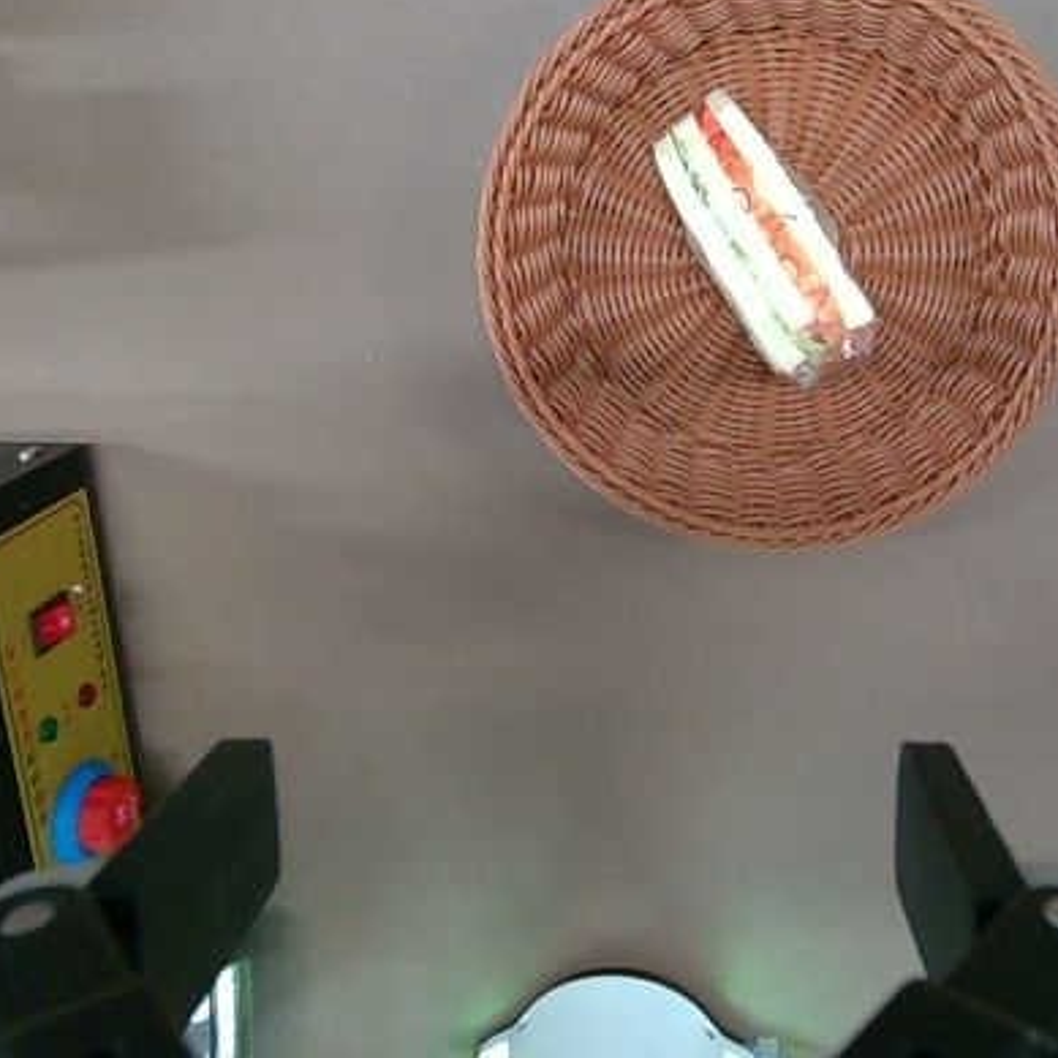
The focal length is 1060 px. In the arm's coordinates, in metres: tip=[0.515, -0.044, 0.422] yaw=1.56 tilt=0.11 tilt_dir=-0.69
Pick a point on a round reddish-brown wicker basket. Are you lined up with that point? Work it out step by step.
Round reddish-brown wicker basket: at (610, 390)
Spot straight below the gripper: (697, 328)
Gap right in the picture: about -0.047 m
Gap up in the picture: about -0.033 m
Picture right, in the arm's axes = (cos(yaw), sin(yaw)) = (cos(1.56), sin(1.56)) = (0.011, 1.000)
Picture up, in the arm's axes = (-sin(yaw), cos(yaw)) = (-1.000, 0.011)
Move = gap right * picture right + gap up * picture up = -0.047 * (0.011, 1.000) + (-0.033) * (-1.000, 0.011) = (0.032, -0.047) m
New position = tip + move = (0.515, -0.044) + (0.032, -0.047) = (0.547, -0.091) m
Distance to move = sqrt(0.032^2 + (-0.047)^2) = 0.057 m
Lined up (within 0.02 m)? 0.057 >= 0.02, so no
